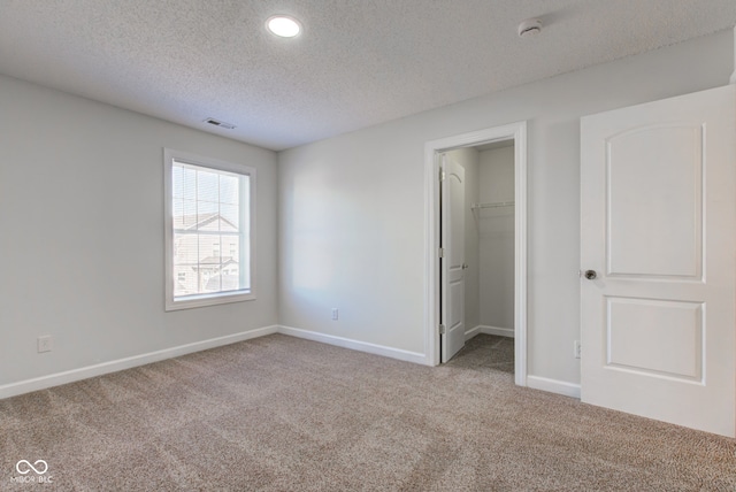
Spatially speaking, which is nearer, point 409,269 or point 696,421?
point 696,421

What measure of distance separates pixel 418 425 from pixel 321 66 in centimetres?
258

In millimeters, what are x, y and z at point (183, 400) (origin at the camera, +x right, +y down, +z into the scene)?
(-1387, 1162, 2652)

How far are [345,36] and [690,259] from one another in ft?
8.42

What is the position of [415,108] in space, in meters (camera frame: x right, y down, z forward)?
(0.46, -1.32, 3.39)

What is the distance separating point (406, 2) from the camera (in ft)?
6.35

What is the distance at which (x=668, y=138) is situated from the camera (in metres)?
2.25

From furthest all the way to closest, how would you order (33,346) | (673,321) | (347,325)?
1. (347,325)
2. (33,346)
3. (673,321)

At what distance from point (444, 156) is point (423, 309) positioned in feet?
5.04

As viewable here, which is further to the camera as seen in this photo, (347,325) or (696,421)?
(347,325)

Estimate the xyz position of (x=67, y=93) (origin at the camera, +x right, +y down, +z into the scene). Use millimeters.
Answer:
(-2565, -1300, 3012)

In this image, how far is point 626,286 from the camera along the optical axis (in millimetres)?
2408

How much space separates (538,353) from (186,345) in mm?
3490

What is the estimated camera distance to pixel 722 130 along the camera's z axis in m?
2.09

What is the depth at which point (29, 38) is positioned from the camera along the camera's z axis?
2225mm

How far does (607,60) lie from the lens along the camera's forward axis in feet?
8.31

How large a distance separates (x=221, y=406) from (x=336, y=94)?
264cm

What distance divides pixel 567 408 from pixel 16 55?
4.52 meters

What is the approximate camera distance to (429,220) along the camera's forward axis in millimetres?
3434

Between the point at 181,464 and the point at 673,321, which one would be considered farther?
the point at 673,321

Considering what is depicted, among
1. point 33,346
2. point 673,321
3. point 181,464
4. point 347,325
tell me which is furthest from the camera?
point 347,325

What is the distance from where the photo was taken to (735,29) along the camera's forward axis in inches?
85.4

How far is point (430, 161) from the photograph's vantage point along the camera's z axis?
134 inches
